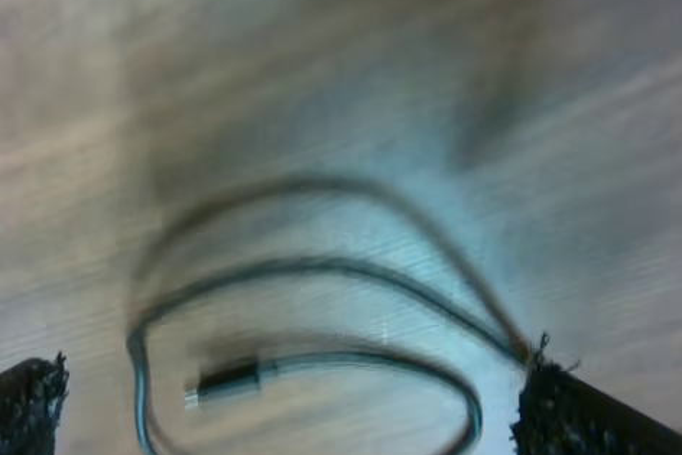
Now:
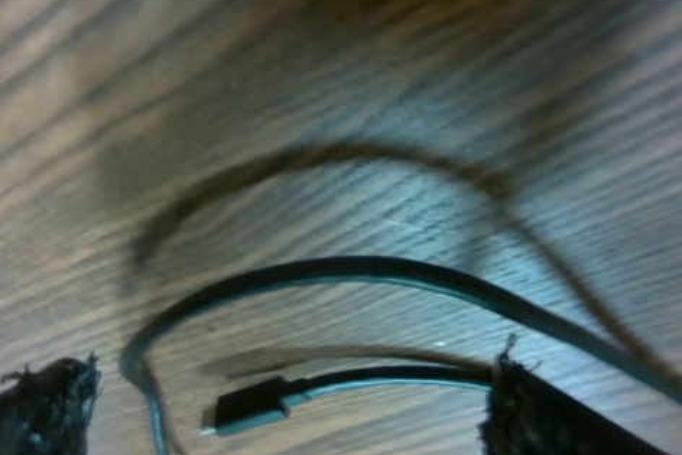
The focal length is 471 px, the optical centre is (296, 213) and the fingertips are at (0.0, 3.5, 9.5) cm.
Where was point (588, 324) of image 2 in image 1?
[494, 329]
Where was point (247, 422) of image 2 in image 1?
[227, 390]
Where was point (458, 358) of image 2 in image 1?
[400, 349]
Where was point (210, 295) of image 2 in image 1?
[212, 282]
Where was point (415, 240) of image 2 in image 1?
[375, 251]
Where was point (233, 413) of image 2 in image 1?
[215, 381]
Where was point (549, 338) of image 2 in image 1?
[467, 338]
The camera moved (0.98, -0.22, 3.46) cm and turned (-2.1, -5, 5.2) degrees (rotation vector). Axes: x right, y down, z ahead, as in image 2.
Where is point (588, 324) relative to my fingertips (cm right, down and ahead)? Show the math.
In image 1: (494, 329)
Lens distortion: small
With the camera's turn undone = (494, 329) rotated by (2.1, 5, -5.2) degrees = (552, 295)
Disparity in x = 552 - 588 = -36 px
Pixels from centre = 552 - 296 = 256 px
Depth = (focal length × move right - pixels from centre × move ahead) / disparity = (471 × 0.98 - 256 × 3.46) / (-36) = (461.58 - 885.76) / (-36) = -424.18 / (-36) = 11.8 cm
Right of the camera = (x - centre x) × depth / focal length = (588 - 296) × 11.8 / 471 = 7.3 cm
Down from the camera = (y - centre y) × depth / focal length = (324 - 213) × 11.8 / 471 = 2.8 cm
Offset = (right, down, depth) - fingertips = (7.3, 2.8, 11.8) - (0.0, 3.5, 9.5) = (7.3, -0.7, 2.3) cm
Would closing now pinch that exact spot? no
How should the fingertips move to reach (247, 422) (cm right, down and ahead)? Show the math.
In image 1: (227, 390)
Lens distortion: small
With the camera's turn undone = (227, 390) rotated by (2.1, 5, -5.2) degrees = (284, 373)
Disparity in y = 373 - 422 = -49 px
Pixels from centre = 373 - 213 = 160 px
Depth = (focal length × move down - pixels from centre × move ahead) / disparity = (471 × (-0.22) - 160 × 3.46) / (-49) = (-103.62 - 553.6) / (-49) = -657.22 / (-49) = 13.4 cm
Right of the camera = (x - centre x) × depth / focal length = (247 - 296) × 13.4 / 471 = -1.4 cm
Down from the camera = (y - centre y) × depth / focal length = (422 - 213) × 13.4 / 471 = 5.9 cm
Offset = (right, down, depth) - fingertips = (-1.4, 5.9, 13.4) - (0.0, 3.5, 9.5) = (-1.4, 2.4, 3.9) cm
Would closing now pinch that exact spot? no
